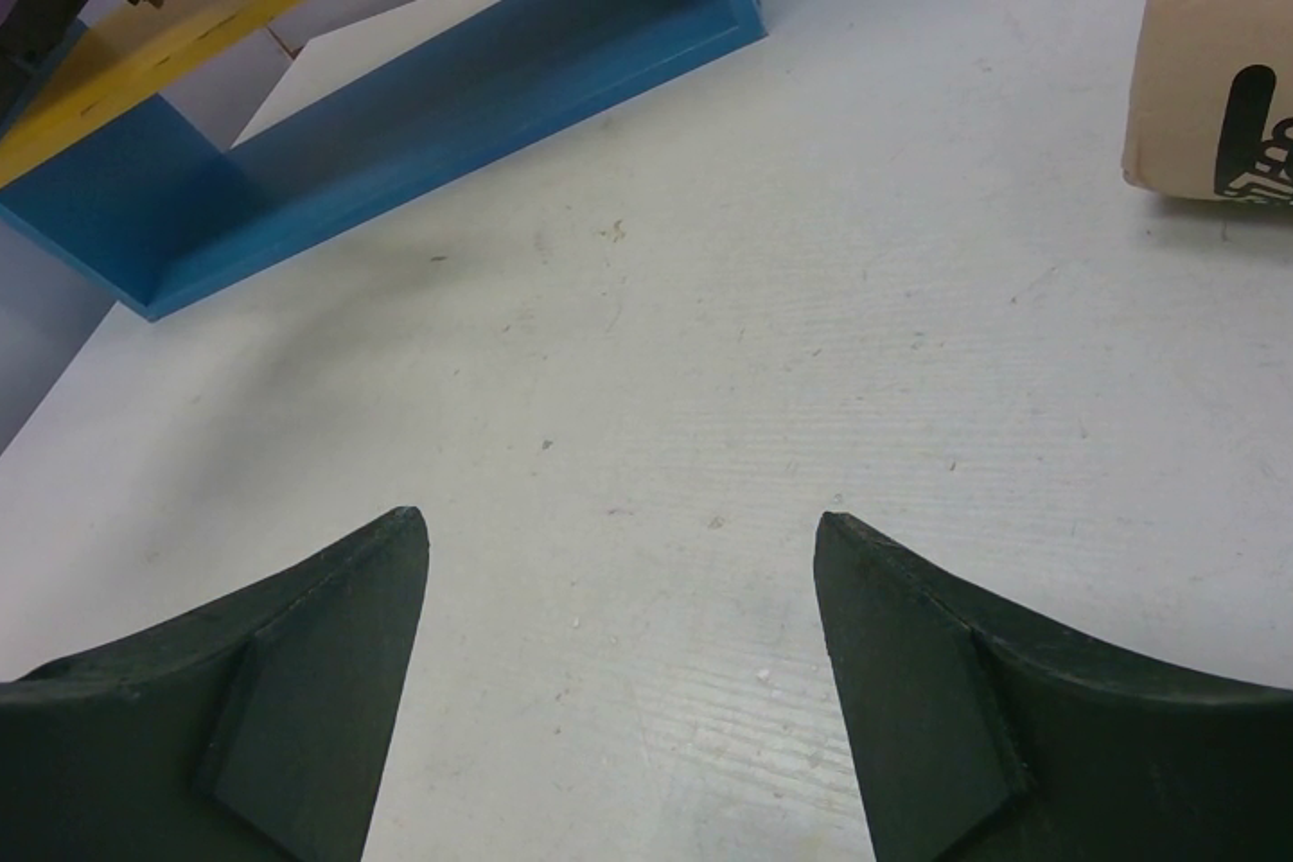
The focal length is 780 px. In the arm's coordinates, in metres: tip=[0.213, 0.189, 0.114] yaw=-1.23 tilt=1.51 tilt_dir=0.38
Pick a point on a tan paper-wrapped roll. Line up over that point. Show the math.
Tan paper-wrapped roll: at (1266, 79)
Where the gripper would land: (798, 694)
Gap right in the picture ≈ 0.160 m
Gap up in the picture ≈ 0.119 m
Picture right, in the arm's axes = (cos(yaw), sin(yaw)) = (cos(-1.23), sin(-1.23)) = (0.334, -0.942)
Picture up, in the arm's axes = (-sin(yaw), cos(yaw)) = (0.942, 0.334)
Move = gap right · picture right + gap up · picture up = 0.160 · (0.334, -0.942) + 0.119 · (0.942, 0.334) = (0.166, -0.111) m
Goal = tip + move = (0.213, 0.189) + (0.166, -0.111) = (0.379, 0.078) m
Distance to move = √(0.166² + (-0.111)²) = 0.200 m
Lined up before moving (within 0.02 m)? 0.200 ≥ 0.02, so no
